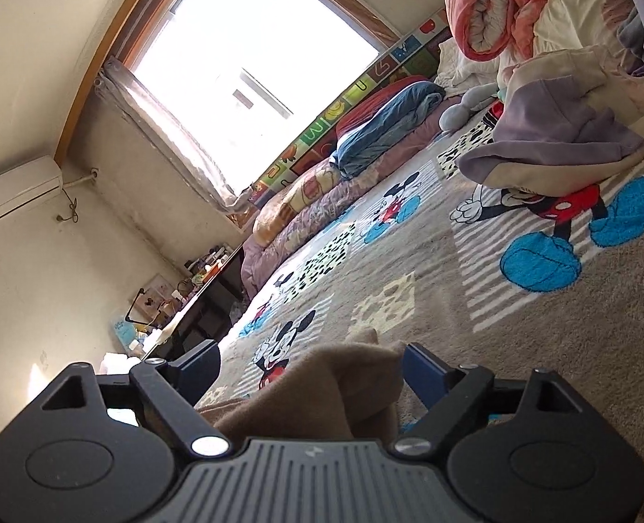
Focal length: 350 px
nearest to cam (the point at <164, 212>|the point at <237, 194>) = the point at <237, 194>
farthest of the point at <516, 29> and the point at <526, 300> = the point at <516, 29>
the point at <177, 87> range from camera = 6ft
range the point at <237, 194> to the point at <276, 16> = 4ft
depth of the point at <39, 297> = 5ft
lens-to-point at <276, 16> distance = 5ft
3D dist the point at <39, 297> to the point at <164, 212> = 4ft
